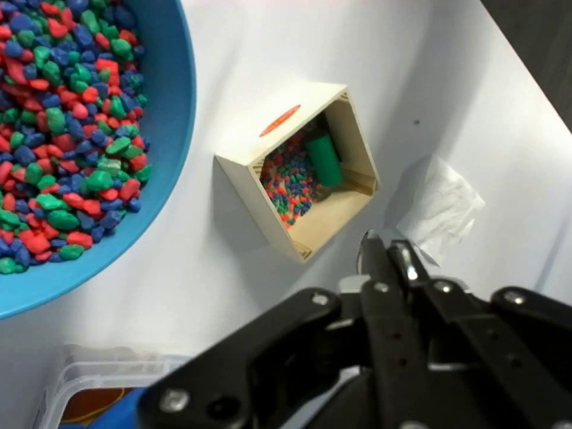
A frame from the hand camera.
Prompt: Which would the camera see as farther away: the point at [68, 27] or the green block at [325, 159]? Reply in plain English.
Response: The green block at [325, 159] is further away.

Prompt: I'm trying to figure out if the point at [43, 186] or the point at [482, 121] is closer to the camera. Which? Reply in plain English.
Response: Going with the point at [43, 186].

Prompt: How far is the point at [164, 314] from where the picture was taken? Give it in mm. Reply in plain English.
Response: It's roughly 443 mm from the lens.

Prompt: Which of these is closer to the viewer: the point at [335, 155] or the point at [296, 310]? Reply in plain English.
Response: Closer: the point at [296, 310]

